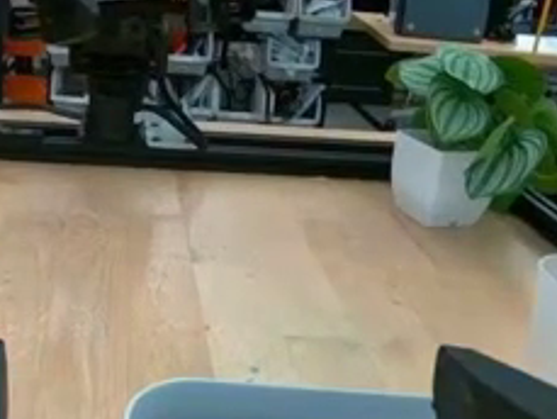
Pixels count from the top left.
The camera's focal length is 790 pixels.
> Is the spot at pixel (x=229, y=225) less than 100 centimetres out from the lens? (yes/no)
yes
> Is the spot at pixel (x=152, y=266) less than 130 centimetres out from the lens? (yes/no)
yes
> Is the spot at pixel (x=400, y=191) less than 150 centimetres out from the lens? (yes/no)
yes
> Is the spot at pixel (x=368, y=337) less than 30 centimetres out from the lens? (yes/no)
no
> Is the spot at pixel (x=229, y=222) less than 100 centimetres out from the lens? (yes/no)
yes
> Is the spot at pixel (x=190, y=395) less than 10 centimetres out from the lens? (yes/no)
no
